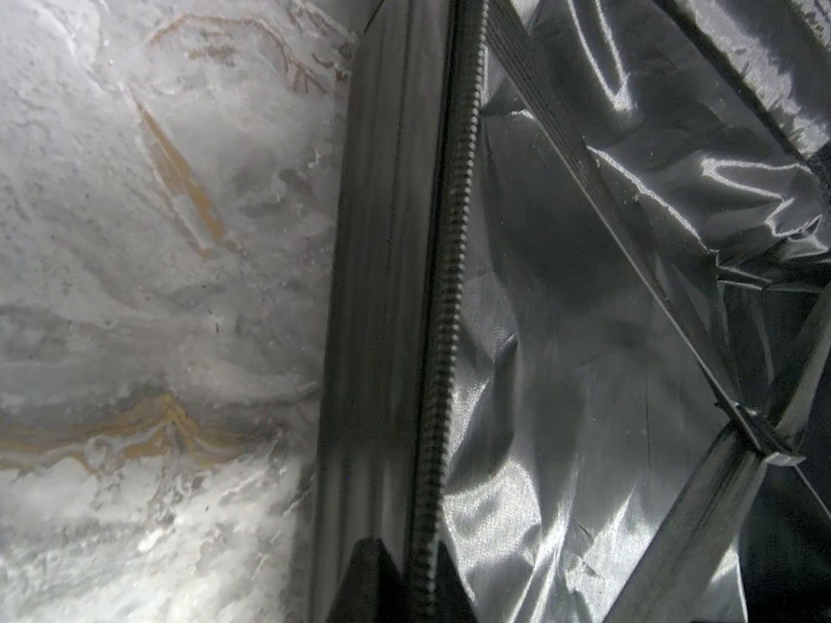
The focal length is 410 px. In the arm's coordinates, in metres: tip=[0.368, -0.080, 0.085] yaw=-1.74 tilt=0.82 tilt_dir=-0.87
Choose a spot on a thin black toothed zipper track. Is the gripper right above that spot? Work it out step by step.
Thin black toothed zipper track: pixel (420, 579)
Where the gripper would land: (298, 504)
Error right in the picture ≈ -0.012 m (as if seen from straight overhead; perspective puts the point's pixel right of the landing spot)
Error up in the picture ≈ 0.008 m (as if seen from straight overhead; perspective puts the point's pixel below the landing spot)
Picture right, in the arm's axes = (cos(yaw), sin(yaw)) = (cos(-1.74), sin(-1.74)) = (-0.168, -0.986)
Picture up, in the arm's axes = (-sin(yaw), cos(yaw)) = (0.986, -0.168)
Move = error right × picture right + error up × picture up = -0.012 × (-0.168, -0.986) + 0.008 × (0.986, -0.168) = (0.010, 0.010) m
Goal = tip + move = (0.368, -0.080) + (0.010, 0.010) = (0.378, -0.070) m
Distance to move = √(0.010² + 0.010²) = 0.014 m
Lined up (within 0.02 m)? 0.014 < 0.02, so yes
